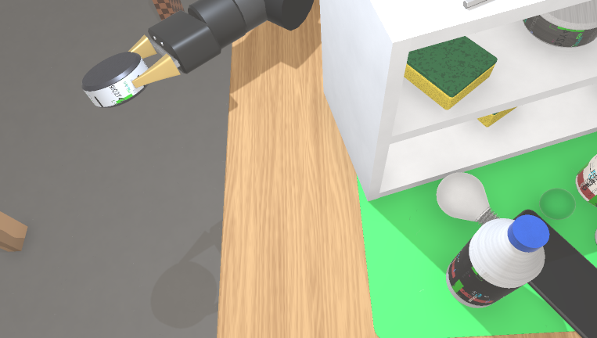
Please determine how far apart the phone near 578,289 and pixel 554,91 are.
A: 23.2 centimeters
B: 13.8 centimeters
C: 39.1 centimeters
A: 23.2 centimeters
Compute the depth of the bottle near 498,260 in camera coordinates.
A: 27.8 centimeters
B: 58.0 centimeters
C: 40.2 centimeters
C: 40.2 centimeters
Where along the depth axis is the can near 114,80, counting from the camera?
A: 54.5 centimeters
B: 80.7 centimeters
A: 54.5 centimeters
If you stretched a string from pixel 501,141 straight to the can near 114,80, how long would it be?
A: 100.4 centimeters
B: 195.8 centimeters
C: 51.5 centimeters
C: 51.5 centimeters
